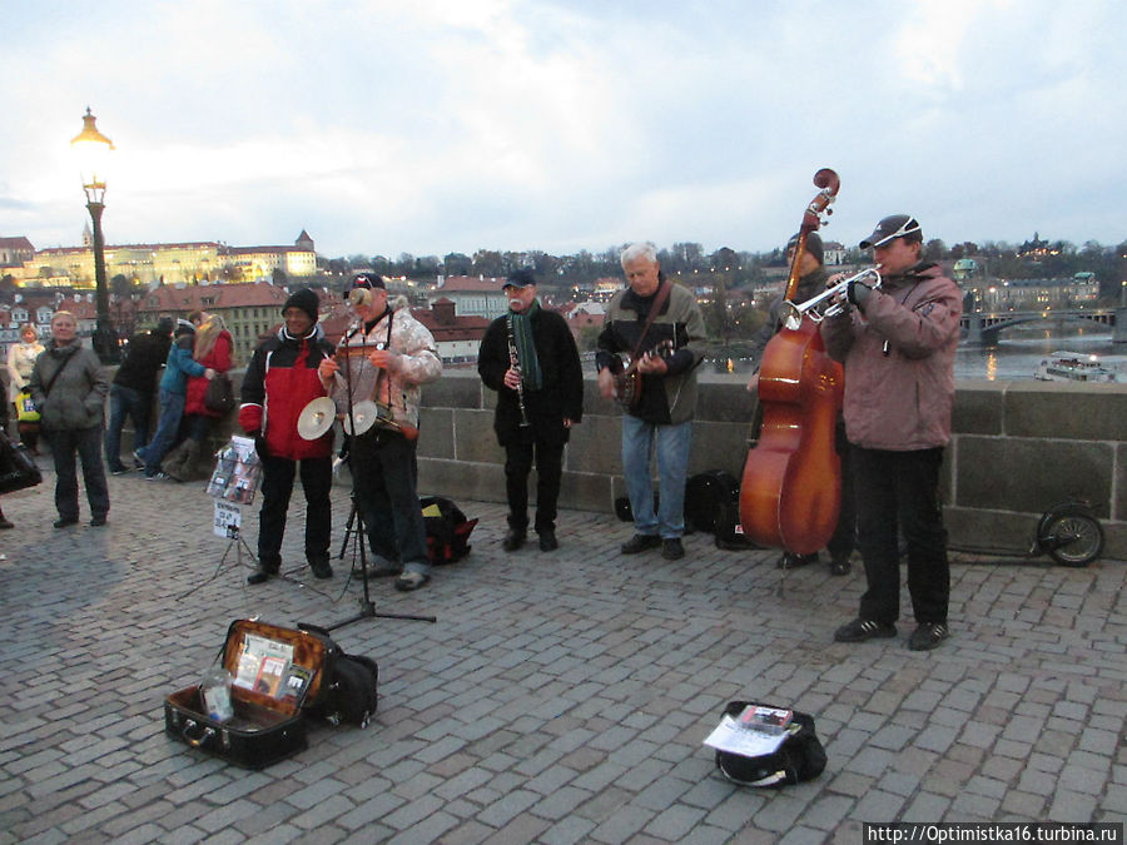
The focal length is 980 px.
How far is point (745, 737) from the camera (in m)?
3.44
